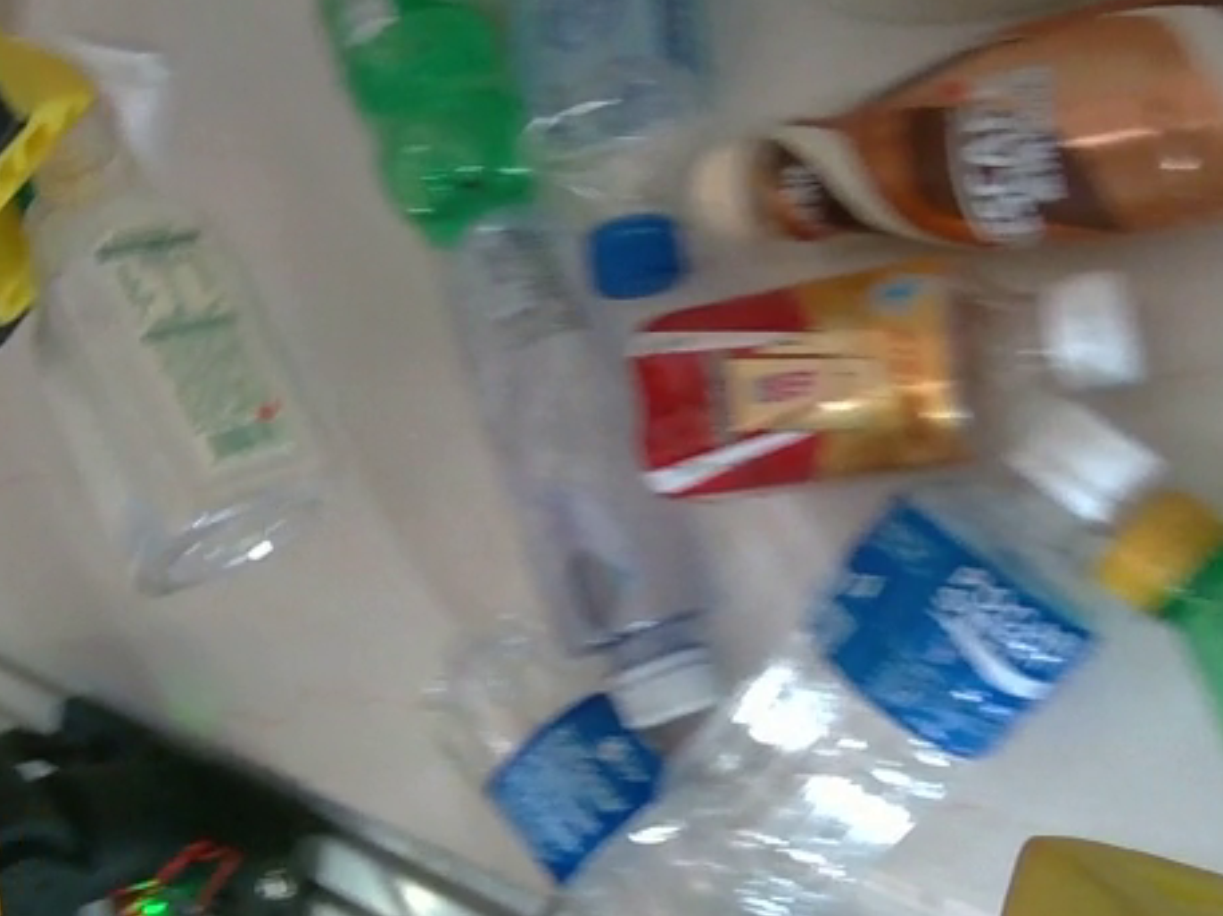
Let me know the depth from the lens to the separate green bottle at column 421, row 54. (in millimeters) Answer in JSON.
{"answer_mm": 373}
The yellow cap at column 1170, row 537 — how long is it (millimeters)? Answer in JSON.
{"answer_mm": 29}
